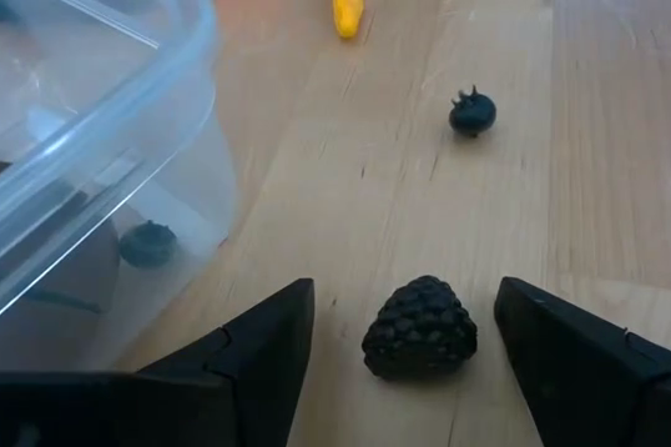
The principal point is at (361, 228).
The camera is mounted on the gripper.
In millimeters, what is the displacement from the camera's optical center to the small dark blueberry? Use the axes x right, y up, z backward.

(36, 38, -133)

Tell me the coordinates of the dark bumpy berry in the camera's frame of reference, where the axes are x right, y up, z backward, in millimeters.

(14, -23, -95)

